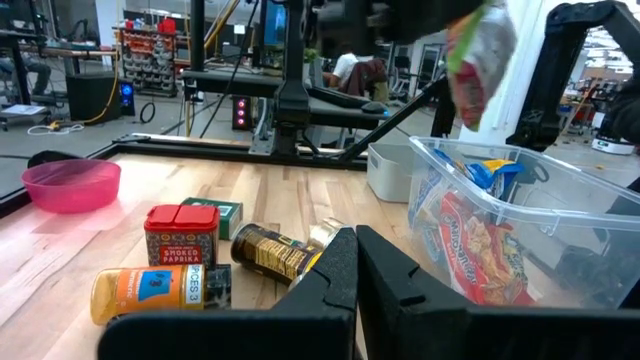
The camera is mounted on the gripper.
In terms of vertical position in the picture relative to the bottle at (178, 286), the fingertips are further up.
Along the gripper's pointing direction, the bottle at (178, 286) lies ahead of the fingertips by 0.134m.
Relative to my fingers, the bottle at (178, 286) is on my left.
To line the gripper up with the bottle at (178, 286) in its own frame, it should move 0.135m left and 0.123m down.
